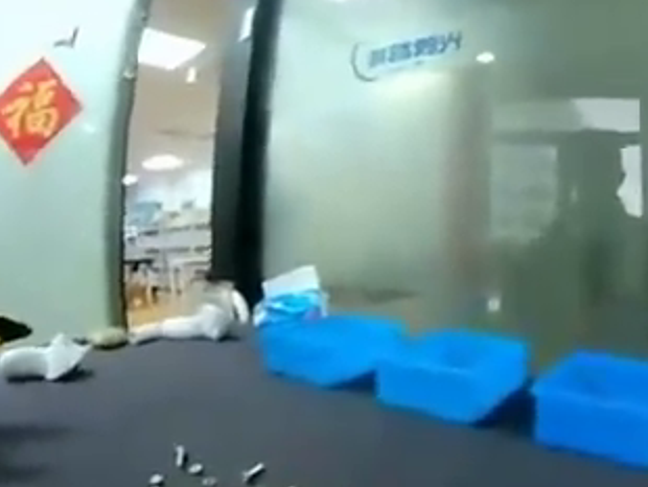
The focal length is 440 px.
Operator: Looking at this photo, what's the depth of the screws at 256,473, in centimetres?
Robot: 27.8 centimetres
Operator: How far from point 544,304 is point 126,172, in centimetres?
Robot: 169.3 centimetres
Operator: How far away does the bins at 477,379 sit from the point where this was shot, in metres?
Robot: 0.349 metres
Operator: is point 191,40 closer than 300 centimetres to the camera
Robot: yes
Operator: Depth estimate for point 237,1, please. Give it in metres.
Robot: 1.086 metres
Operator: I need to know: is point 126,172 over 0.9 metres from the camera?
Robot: yes
